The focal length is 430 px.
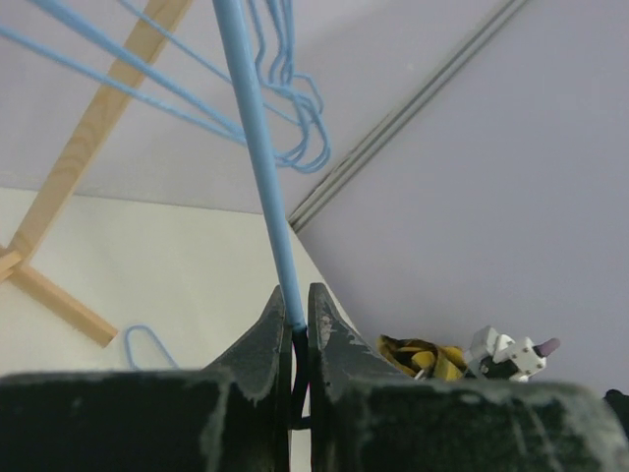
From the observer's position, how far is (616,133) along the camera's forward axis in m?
0.709

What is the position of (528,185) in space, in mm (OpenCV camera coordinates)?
(391, -93, 780)

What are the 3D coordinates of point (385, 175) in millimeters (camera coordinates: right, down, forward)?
(156, -132, 934)

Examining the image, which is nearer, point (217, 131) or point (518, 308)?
point (217, 131)

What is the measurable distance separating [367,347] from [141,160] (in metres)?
0.626

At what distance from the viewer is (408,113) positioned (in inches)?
35.22

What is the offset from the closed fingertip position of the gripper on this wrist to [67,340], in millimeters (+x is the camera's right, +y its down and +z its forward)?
(-270, 97, 313)

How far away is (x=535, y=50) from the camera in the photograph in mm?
780

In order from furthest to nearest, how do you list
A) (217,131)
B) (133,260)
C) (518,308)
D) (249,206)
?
(249,206) > (518,308) > (217,131) > (133,260)

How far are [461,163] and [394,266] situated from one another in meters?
0.251

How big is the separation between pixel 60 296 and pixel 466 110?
0.765 metres

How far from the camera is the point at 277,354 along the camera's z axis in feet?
0.280

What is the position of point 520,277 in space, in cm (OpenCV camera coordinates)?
(37.7, 7.7, 78.2)

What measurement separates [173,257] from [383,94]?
0.516 metres

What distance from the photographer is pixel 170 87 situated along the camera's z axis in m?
0.562

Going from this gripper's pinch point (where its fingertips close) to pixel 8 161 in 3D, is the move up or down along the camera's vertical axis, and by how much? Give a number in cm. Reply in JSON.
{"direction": "up", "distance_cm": 11.1}

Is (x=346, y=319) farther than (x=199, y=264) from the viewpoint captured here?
Yes

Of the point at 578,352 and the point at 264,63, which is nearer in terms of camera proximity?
the point at 264,63

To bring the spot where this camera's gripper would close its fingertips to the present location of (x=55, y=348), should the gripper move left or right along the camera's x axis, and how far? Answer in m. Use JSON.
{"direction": "left", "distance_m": 0.274}

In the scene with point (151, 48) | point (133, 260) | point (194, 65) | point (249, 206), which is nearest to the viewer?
point (151, 48)

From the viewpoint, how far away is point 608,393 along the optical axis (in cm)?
29.9

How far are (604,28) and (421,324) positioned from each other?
0.621 m

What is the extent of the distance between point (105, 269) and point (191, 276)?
0.136 meters

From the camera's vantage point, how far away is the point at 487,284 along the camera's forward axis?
81.1 cm

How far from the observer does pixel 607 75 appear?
71.9 centimetres

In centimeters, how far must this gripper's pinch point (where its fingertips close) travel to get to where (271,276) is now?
67.6

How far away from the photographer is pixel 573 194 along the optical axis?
740 millimetres
